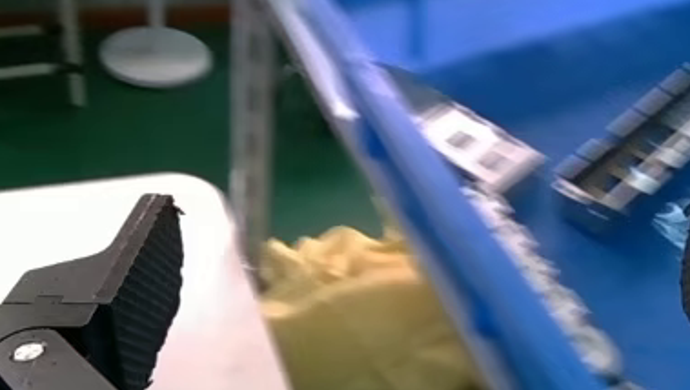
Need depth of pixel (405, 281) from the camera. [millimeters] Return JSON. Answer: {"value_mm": 701}
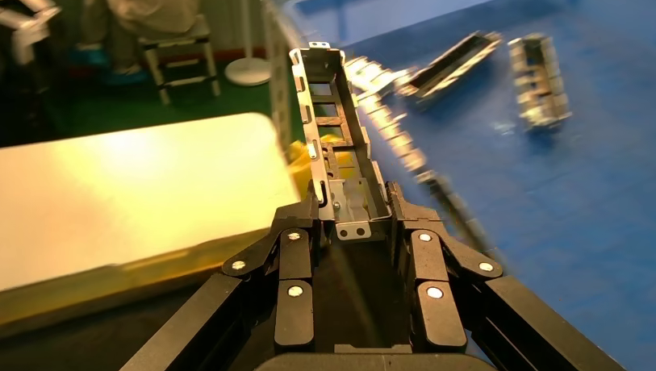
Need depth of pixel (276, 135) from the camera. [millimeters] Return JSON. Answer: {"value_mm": 784}
